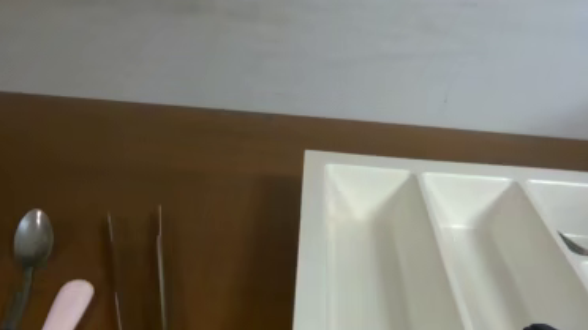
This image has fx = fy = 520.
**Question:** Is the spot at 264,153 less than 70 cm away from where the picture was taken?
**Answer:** yes

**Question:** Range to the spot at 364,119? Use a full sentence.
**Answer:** Along the camera's viewing axis, the spot at 364,119 is 62.2 cm out.

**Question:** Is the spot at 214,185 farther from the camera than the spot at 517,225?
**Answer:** yes

